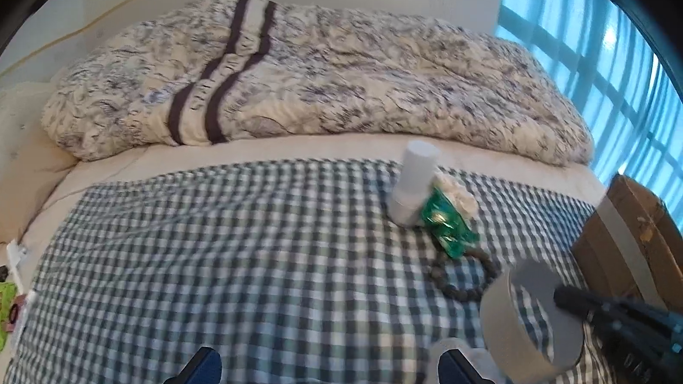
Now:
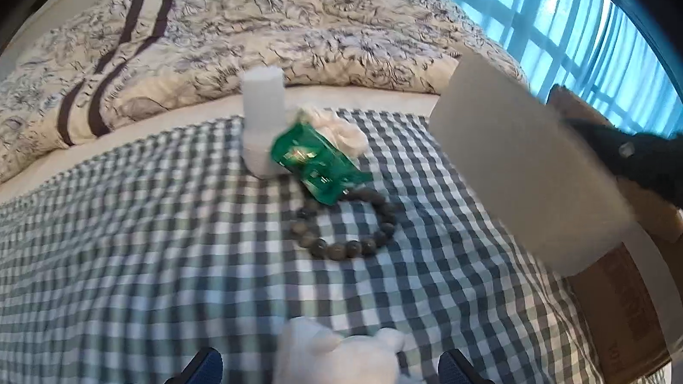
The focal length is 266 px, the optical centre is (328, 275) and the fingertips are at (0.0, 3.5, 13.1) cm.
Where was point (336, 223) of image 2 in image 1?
[458, 273]
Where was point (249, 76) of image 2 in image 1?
[415, 150]
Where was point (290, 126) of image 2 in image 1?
[429, 189]
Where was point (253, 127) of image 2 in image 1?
[406, 188]
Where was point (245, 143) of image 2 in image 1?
[397, 197]
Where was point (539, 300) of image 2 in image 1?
[582, 344]
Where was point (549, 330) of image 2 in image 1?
[585, 366]
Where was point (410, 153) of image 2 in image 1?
[504, 219]
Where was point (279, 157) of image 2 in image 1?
[425, 216]
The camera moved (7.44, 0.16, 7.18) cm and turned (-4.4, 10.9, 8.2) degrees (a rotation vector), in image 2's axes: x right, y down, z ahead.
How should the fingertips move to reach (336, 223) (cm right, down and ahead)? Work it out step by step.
In image 1: (458, 273)
Lens distortion: too large to triangulate
Depth ~ 19.5 cm
Right of the camera = (x - centre x) * depth / focal length = (336 - 328) * 19.5 / 266 = 0.6 cm
Down from the camera = (y - centre y) * depth / focal length = (223 - 275) * 19.5 / 266 = -3.8 cm
Offset = (right, down, depth) - fingertips = (0.6, -3.8, 19.5) - (0.0, 3.5, 13.1) = (0.6, -7.3, 6.4) cm
Between the fingers? no
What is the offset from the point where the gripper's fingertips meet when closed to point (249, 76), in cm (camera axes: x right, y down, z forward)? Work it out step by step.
In image 1: (415, 150)
Lens distortion: too large to triangulate
Depth ~ 14.2 cm
Right of the camera ~ -5.6 cm
Down from the camera ~ -14.0 cm
Offset = (right, down, depth) - fingertips = (-5.6, -14.0, 14.2) - (0.0, 3.5, 13.1) = (-5.6, -17.5, 1.1) cm
Between the fingers? no
